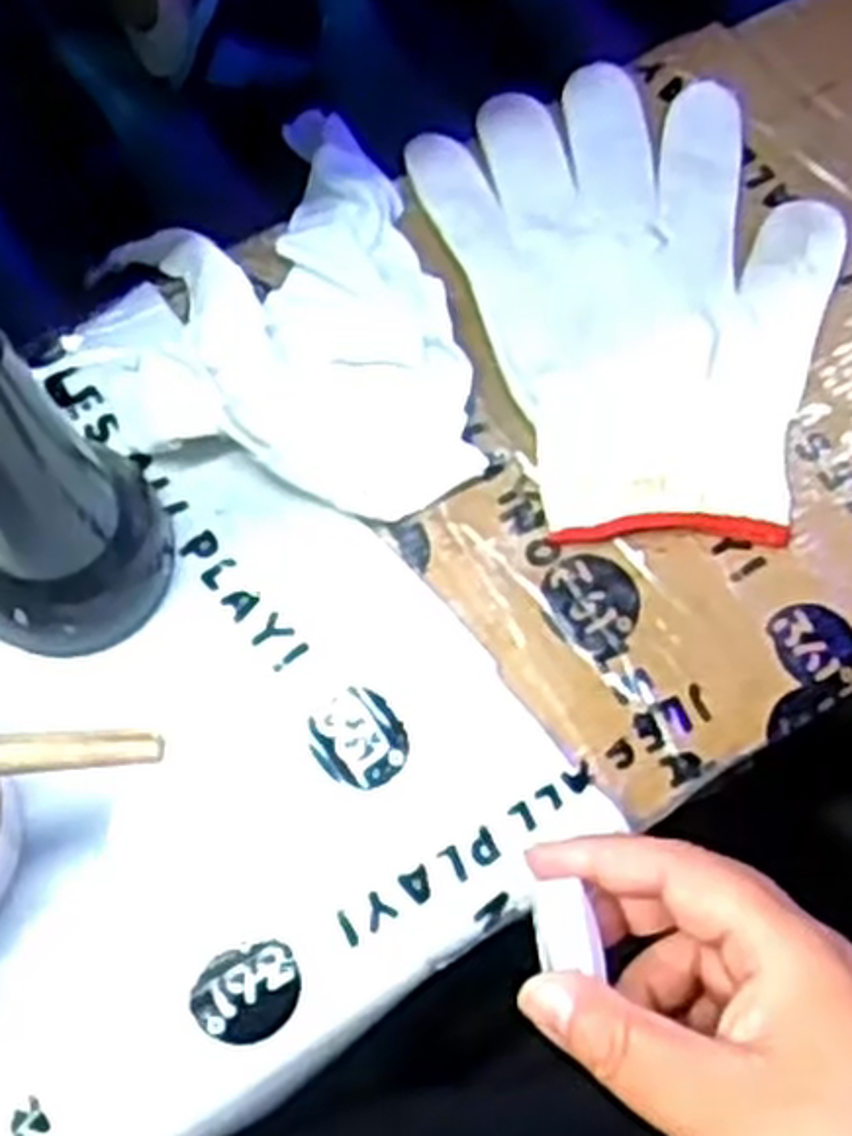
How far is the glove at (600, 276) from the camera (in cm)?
50.8
